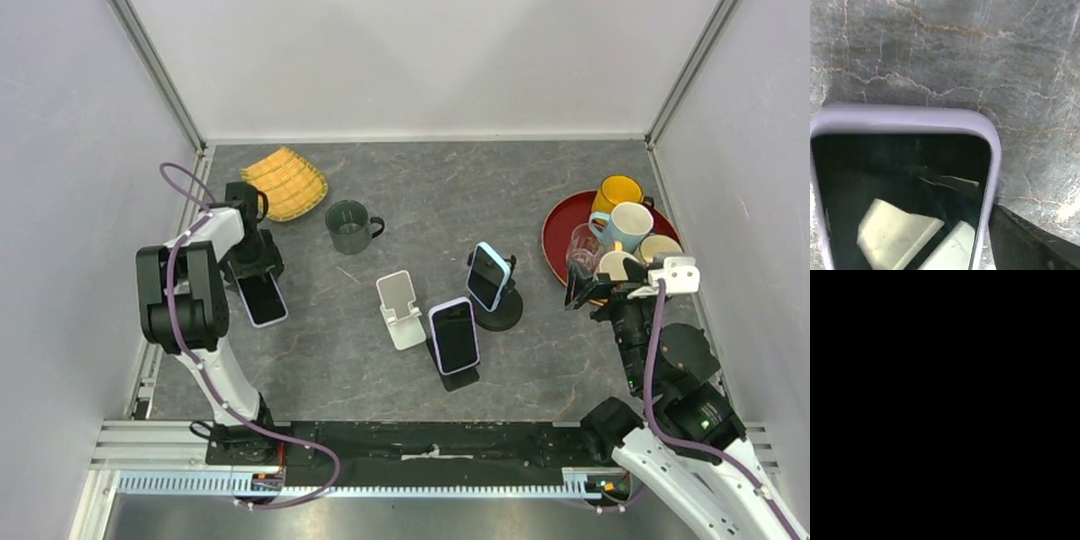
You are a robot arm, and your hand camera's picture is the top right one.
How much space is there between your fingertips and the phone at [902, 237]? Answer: 12 mm.
